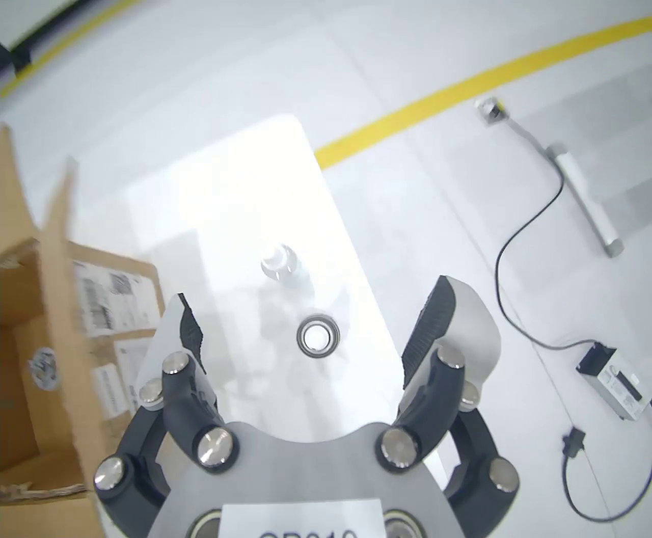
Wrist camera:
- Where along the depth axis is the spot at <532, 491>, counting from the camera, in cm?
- The estimated depth of the spot at <532, 491> from the camera is 71.0cm.
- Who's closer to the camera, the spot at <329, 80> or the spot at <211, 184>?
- Checking the spot at <329, 80> against the spot at <211, 184>, the one with less depth is the spot at <211, 184>.
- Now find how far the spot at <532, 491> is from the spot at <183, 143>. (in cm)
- A straight line from the spot at <183, 143> to the spot at <532, 491> would be 185.5cm long.
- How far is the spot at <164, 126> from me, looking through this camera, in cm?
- The spot at <164, 126> lies at roughly 111.9cm from the camera.
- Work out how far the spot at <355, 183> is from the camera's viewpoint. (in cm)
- The range from the camera to the spot at <355, 183> is 92.1cm.
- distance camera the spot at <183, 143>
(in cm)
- Measured from the camera, the spot at <183, 143> is 109.3cm away.
